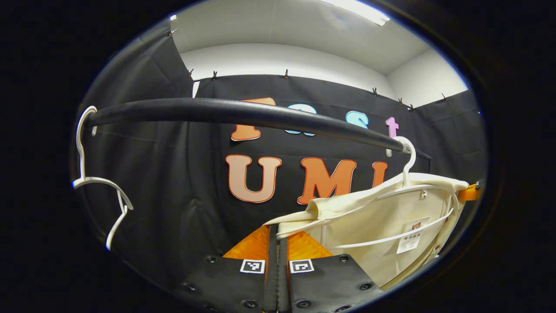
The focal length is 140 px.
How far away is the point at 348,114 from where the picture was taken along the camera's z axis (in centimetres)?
85.6

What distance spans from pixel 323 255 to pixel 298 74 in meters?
1.20

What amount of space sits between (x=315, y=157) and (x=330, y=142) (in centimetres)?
15.2

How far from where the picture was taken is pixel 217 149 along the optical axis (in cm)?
82.3

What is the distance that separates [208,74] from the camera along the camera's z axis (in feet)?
2.79

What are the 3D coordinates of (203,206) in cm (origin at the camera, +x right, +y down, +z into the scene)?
(-48.7, 35.7, 76.4)

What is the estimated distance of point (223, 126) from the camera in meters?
0.81

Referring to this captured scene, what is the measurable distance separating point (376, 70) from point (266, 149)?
1.99 metres

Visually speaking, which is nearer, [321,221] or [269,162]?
[321,221]

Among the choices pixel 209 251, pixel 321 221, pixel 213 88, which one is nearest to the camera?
pixel 321 221

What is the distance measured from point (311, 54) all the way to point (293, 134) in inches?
40.86

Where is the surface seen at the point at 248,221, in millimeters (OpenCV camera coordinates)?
(-190, 453, 777)

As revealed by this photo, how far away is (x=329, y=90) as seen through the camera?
89.3 centimetres

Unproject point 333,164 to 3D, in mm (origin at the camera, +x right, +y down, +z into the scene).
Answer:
(332, 42, 794)

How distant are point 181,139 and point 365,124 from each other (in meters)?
1.25

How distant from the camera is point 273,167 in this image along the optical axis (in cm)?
78.9

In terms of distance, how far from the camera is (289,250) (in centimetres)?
8.2

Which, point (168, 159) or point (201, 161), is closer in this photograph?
point (168, 159)

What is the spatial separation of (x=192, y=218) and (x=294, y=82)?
4.161ft

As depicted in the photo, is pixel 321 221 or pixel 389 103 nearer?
pixel 321 221

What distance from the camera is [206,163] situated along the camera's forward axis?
2.715 feet

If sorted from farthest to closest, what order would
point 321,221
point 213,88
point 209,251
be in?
point 213,88
point 209,251
point 321,221

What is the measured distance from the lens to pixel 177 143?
66.2 centimetres
